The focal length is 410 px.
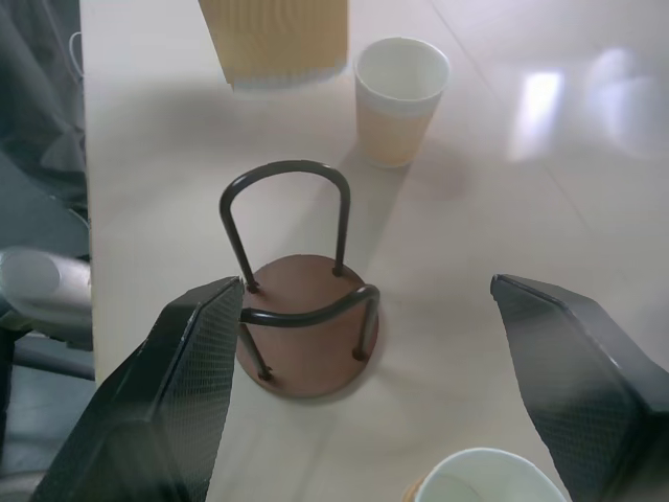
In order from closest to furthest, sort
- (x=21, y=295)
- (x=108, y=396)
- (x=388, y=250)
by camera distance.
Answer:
(x=108, y=396) < (x=388, y=250) < (x=21, y=295)

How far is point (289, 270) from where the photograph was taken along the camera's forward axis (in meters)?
0.309

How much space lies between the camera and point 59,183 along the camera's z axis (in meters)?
0.958

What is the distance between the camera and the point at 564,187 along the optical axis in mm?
366

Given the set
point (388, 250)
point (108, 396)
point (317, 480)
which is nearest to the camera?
point (108, 396)

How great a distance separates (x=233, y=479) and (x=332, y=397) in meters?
0.078

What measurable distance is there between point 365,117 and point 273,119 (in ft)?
0.352

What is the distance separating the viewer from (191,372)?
6.9 cm

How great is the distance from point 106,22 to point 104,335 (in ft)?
1.197

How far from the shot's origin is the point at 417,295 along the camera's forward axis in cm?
31.1

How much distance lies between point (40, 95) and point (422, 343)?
3.041 feet

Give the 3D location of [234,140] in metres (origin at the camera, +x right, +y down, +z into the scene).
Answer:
(-0.086, -0.101, 0.377)

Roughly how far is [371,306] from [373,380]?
0.091 metres

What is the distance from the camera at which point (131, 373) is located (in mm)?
63

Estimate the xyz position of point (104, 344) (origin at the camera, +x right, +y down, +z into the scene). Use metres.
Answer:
(-0.157, 0.066, 0.286)

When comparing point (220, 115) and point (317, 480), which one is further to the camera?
point (220, 115)

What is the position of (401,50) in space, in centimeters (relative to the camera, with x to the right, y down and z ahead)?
(5.8, -15.9, 32.5)

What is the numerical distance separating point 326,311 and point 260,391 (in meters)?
0.122

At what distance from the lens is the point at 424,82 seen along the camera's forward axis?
12.88 inches

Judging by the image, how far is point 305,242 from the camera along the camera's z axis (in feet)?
1.078

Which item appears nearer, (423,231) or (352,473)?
(352,473)

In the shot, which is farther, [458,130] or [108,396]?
[458,130]

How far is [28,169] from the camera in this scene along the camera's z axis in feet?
3.016
